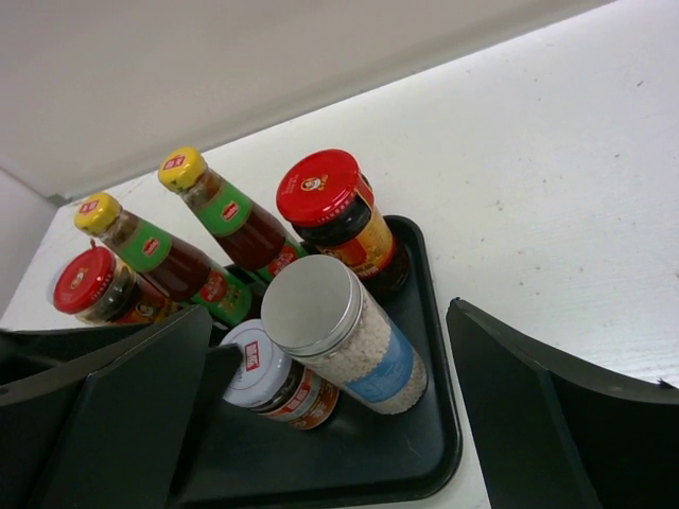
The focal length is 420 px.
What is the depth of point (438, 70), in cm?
52.3
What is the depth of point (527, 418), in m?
0.09
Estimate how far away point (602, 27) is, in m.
0.45
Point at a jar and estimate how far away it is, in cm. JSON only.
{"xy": [271, 375], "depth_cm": 27.7}
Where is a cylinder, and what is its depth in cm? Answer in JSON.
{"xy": [350, 339], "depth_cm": 22.3}
